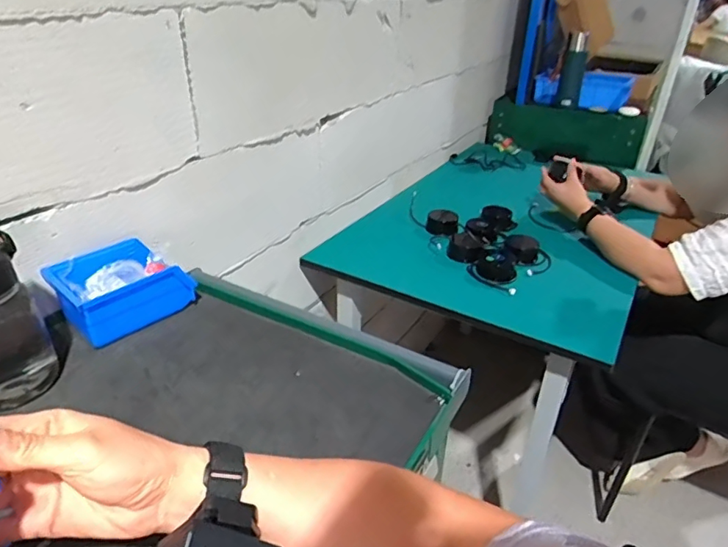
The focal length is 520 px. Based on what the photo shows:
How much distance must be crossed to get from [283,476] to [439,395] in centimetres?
22.1

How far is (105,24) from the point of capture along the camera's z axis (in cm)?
59.9

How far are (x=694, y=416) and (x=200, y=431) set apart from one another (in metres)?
1.080

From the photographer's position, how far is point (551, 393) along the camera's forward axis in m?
1.387

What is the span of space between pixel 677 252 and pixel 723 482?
920mm

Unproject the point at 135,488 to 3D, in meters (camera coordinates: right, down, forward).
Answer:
(-0.136, 0.128, 0.306)

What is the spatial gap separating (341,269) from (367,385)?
48.5 cm

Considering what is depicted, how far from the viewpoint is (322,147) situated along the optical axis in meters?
1.062

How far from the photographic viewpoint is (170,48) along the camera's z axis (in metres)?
0.687

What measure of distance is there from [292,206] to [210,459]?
731 millimetres

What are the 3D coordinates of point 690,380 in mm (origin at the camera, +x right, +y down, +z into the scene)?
(702, 231, 1109)

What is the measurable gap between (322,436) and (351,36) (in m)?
0.854

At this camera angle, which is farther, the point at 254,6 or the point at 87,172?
the point at 254,6

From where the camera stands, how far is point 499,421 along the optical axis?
1.877m

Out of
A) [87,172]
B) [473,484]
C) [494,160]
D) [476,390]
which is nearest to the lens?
[87,172]

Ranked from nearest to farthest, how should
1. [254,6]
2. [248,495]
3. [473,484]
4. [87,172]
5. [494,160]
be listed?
[248,495] < [87,172] < [254,6] < [473,484] < [494,160]

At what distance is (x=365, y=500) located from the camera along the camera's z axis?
1.179ft

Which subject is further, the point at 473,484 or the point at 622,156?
the point at 622,156

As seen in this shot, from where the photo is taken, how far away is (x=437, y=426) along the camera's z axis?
0.508 meters

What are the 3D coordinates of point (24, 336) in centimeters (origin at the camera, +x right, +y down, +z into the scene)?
(-33.4, 6.2, 50.8)

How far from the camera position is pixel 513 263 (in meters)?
1.032

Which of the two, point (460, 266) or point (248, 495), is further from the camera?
point (460, 266)

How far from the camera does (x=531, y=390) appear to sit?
1.776m
